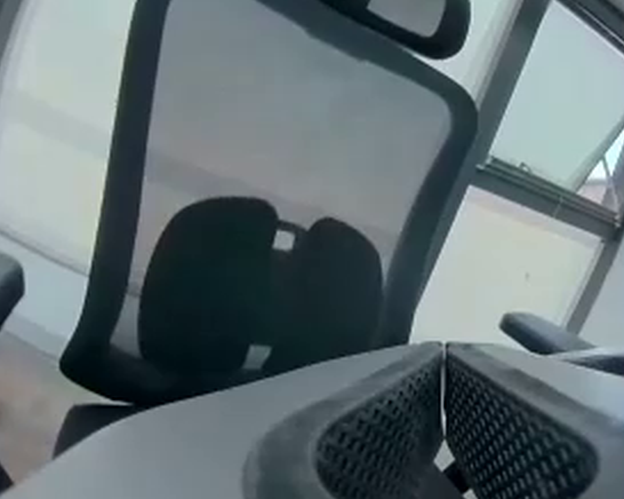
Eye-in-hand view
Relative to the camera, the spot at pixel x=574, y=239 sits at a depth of 1199 mm.
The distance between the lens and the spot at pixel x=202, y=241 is 430 mm.
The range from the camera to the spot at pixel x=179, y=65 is 395 mm.
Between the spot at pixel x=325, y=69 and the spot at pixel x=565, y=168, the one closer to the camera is the spot at pixel x=325, y=69.
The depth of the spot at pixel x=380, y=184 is 510 mm.
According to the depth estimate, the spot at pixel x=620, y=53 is 917 mm from the camera.
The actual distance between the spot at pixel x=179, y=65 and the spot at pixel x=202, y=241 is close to 210 mm.
